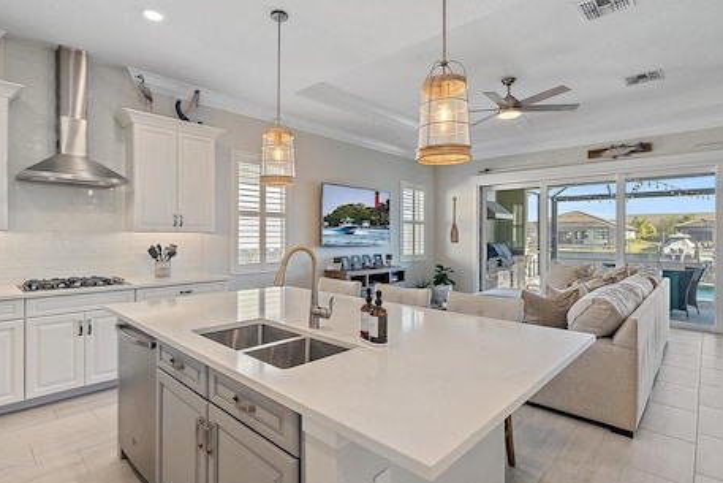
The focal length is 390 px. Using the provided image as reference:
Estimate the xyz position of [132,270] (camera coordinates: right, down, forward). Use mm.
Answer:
(-2298, 277, 3888)

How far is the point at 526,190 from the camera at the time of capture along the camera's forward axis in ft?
22.9

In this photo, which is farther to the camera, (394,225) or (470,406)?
(394,225)

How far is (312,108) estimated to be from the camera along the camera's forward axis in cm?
495

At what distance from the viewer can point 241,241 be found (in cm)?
472

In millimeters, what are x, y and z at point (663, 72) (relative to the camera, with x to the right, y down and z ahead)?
(3134, -1769, 4121)

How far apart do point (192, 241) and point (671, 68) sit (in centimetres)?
533

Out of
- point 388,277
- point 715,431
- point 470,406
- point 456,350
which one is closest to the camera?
point 470,406

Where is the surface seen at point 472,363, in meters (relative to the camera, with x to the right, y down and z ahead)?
(0.40, 0.44, 1.46)

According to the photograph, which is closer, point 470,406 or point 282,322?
point 470,406

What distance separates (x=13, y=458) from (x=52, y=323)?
0.93 meters

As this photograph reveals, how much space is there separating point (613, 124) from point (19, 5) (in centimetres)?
681

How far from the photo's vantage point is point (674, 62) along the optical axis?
3877 mm

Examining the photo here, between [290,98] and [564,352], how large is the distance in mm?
4019

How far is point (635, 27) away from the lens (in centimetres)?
320

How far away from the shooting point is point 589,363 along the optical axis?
9.36 feet

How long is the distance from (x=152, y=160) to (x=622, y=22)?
13.9ft

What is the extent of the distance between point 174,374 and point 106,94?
3.17 meters

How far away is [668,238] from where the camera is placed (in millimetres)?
5693

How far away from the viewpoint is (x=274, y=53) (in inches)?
132

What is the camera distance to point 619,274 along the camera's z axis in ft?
15.8

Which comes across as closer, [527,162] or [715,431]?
[715,431]

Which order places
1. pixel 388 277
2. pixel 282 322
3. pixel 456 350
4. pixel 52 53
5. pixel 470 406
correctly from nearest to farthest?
pixel 470 406 < pixel 456 350 < pixel 282 322 < pixel 52 53 < pixel 388 277
